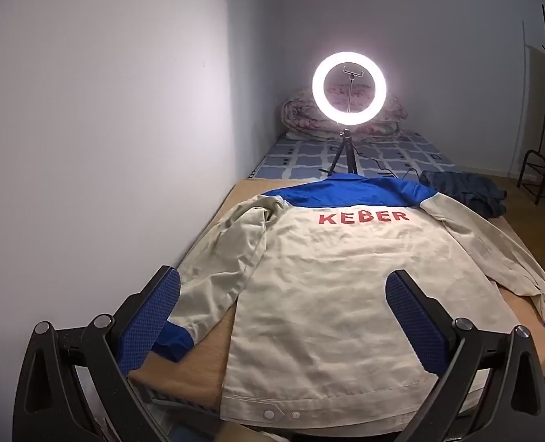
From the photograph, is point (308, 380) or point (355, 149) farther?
point (355, 149)

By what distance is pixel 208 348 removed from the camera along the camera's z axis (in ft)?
1.234

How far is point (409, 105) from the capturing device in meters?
1.374

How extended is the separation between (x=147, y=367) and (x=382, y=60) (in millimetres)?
1811

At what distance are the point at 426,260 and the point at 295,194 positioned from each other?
0.419m

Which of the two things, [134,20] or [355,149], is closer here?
[134,20]

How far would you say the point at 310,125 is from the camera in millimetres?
1258

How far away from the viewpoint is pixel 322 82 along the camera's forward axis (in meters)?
0.681

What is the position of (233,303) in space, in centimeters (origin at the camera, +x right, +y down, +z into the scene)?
(-7.5, 15.7, 45.5)

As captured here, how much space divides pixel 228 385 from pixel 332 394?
152 mm

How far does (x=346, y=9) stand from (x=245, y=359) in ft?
5.794

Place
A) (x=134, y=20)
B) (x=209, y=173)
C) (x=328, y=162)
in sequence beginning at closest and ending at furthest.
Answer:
(x=134, y=20)
(x=209, y=173)
(x=328, y=162)

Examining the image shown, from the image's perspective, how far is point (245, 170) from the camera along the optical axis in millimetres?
953

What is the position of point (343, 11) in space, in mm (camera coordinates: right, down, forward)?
(435, -1292, 1101)

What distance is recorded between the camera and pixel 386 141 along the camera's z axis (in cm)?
119.6

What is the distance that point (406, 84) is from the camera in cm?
130.0

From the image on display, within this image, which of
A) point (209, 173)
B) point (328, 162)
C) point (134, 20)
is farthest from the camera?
point (328, 162)

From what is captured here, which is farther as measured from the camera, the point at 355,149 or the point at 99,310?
the point at 355,149

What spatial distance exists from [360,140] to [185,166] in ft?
3.098

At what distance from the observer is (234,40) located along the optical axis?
669mm

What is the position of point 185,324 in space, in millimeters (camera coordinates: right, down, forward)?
(-149, 180, 389)

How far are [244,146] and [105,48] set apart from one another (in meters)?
0.672

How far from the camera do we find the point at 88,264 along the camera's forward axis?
315 mm
